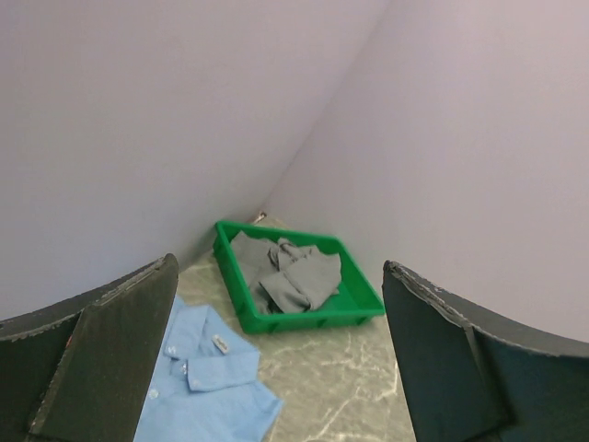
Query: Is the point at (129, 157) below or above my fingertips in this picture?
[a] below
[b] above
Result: b
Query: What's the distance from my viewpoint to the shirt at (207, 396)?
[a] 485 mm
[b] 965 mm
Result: a
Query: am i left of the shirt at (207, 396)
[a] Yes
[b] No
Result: b
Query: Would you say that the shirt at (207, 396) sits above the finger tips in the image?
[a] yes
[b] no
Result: b
